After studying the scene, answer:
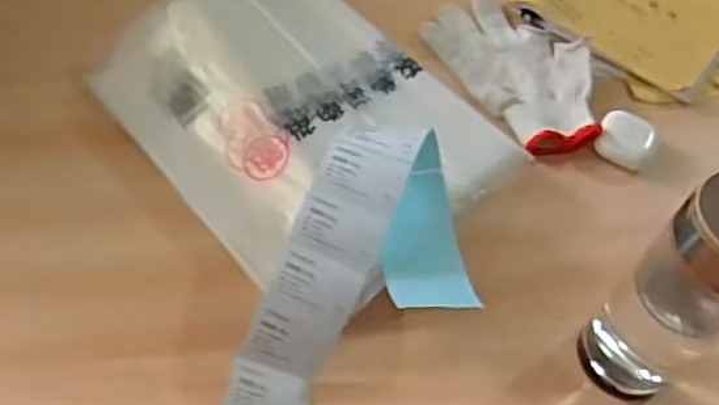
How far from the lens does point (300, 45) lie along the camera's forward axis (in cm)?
64.9

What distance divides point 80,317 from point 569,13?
0.517 meters

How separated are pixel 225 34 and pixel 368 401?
32.6cm

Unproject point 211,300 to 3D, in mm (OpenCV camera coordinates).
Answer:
(-108, 71, 553)

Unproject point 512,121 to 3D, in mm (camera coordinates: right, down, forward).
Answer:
(130, -70, 666)

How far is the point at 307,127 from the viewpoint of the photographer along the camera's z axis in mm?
607

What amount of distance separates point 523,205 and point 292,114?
19.8cm

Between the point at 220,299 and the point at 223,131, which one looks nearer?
the point at 220,299

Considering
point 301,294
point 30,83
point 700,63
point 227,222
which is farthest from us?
point 700,63

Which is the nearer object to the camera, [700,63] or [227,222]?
[227,222]

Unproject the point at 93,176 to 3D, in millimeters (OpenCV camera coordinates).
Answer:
(-215, -21, 608)

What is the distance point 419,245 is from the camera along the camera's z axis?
0.544 m

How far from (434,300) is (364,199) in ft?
0.273

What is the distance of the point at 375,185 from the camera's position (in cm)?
53.4

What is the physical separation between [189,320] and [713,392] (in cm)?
37.5

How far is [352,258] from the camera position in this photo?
0.528 m

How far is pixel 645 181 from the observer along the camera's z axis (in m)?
0.649

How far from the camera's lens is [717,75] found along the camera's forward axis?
738 mm

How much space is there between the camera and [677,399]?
55.6cm

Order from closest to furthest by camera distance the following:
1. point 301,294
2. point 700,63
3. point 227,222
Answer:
point 301,294, point 227,222, point 700,63

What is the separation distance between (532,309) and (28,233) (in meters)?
0.392

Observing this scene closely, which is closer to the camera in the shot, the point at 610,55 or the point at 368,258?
the point at 368,258

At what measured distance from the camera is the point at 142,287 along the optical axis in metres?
0.566
